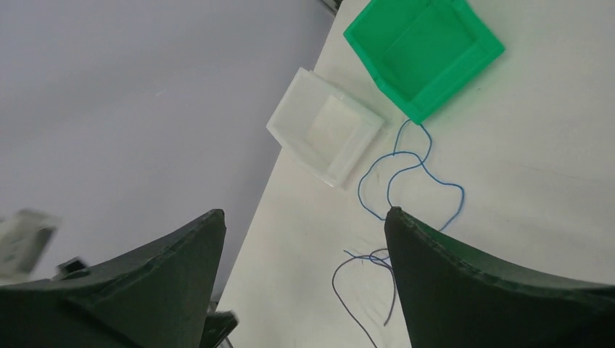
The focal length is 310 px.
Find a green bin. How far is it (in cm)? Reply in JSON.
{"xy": [423, 43], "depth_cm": 43.2}
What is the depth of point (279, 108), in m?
0.539
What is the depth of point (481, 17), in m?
0.380
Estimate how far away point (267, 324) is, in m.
0.512
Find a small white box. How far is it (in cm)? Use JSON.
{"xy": [323, 127], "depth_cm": 53.2}
